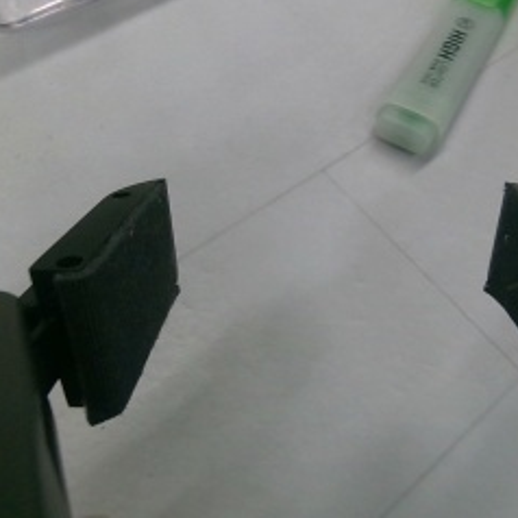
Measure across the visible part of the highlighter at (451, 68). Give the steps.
Actual span: about 2.4 cm
Edges: (418, 51), (474, 81)
Span in pixels = sqrt((474 - 418)^2 + (81 - 51)^2) = 64 px
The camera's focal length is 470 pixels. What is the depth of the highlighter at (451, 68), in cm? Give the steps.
Depth = focal length * actual span / span in pixels = 470 * 2.4 / 64 = 17.6 cm
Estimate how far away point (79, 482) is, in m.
0.119
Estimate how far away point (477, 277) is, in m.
0.152
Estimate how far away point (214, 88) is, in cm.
18.6
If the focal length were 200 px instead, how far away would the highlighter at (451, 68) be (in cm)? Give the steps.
Depth = focal length * actual span / span in pixels = 200 * 2.4 / 64 = 7.5 cm
